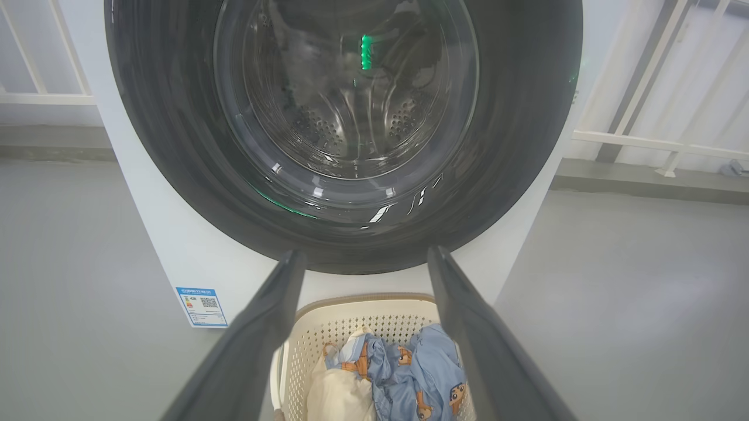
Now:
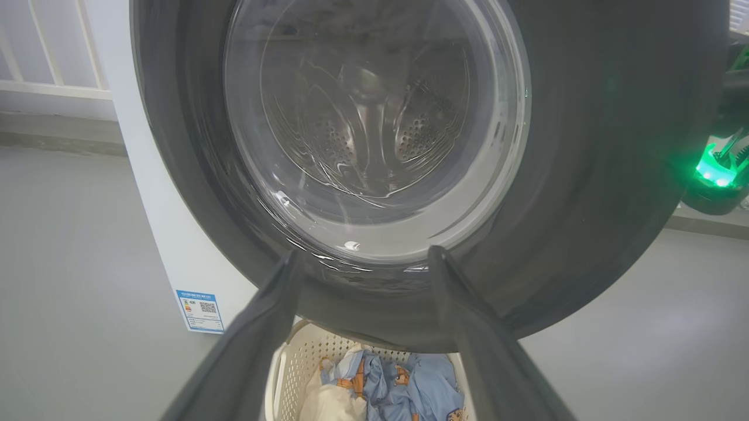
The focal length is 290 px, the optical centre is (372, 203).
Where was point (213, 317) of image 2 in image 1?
[215, 312]
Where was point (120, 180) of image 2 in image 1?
[112, 185]
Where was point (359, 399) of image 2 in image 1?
[364, 380]
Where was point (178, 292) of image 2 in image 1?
[178, 289]
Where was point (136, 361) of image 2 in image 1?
[141, 360]
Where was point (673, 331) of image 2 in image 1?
[670, 298]
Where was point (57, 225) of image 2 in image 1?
[52, 234]
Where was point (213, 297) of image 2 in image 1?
[213, 291]
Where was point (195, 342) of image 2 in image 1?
[199, 338]
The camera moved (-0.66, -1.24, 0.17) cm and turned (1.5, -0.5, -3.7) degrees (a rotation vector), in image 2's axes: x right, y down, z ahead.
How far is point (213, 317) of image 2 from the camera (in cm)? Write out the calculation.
In image 1: (215, 312)
Lens distortion: small
With the camera's turn undone = (215, 312) rotated by (-1.5, 0.5, 3.7) degrees = (210, 310)
Parallax in y = 310 − 317 = -7 px, too small to triangulate
Estimated depth ≈ 50.7 cm
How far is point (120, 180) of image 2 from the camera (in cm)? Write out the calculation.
In image 1: (112, 185)
Lens distortion: small
With the camera's turn undone = (112, 185) rotated by (-1.5, 0.5, 3.7) degrees = (118, 176)
Parallax in y = 176 − 180 = -4 px, too small to triangulate
Estimated depth ≈ 96.3 cm
